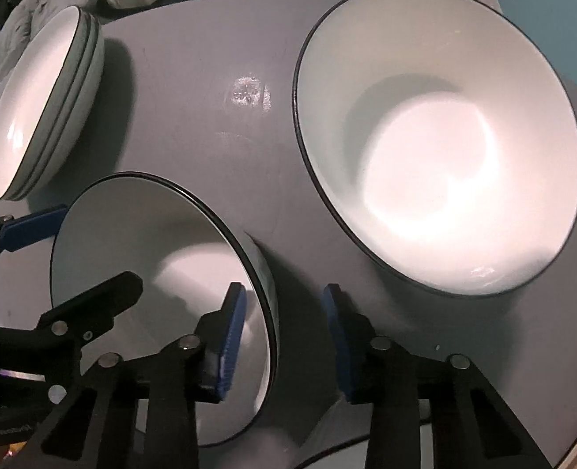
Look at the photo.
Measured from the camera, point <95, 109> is 6.1 in away.
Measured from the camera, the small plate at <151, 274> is 5.3 in away.
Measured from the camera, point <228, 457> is 5.6 in away.
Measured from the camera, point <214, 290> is 5.2 in away.
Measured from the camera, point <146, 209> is 4.3 in away.
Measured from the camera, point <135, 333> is 5.3 in away.
